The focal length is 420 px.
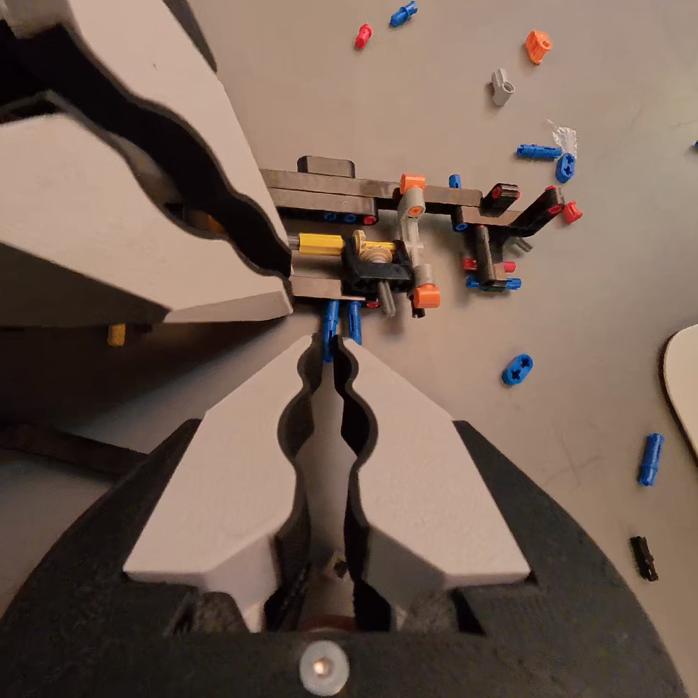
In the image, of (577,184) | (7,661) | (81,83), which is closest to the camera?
(7,661)

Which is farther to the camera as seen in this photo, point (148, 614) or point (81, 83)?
point (81, 83)

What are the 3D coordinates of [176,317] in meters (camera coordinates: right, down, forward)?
(-0.040, -0.007, 0.096)

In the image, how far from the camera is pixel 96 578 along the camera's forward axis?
0.191 feet

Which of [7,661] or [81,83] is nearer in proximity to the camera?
[7,661]

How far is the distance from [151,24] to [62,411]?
0.10 metres

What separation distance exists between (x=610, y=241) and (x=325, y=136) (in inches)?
5.95

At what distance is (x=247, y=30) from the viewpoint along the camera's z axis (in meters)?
0.20

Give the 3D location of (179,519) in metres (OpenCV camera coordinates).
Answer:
(-0.029, 0.029, 0.068)

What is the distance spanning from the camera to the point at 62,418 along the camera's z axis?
0.12 meters

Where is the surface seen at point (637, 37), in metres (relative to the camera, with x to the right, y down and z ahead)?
(0.178, -0.192, 0.287)

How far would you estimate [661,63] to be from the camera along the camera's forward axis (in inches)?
11.31

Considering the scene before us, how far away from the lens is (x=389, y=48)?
8.60 inches

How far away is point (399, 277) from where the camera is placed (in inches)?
6.15

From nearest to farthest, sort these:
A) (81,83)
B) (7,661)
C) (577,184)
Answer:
(7,661), (81,83), (577,184)

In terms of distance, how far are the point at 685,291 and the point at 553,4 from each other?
18.6cm

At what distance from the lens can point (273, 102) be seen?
187mm

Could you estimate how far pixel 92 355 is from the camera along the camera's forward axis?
133 millimetres

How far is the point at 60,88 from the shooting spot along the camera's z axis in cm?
8.3

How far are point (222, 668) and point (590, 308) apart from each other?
21.2 centimetres

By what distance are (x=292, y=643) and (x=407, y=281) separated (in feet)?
0.42

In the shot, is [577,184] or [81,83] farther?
[577,184]

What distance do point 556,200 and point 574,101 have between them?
0.12 m
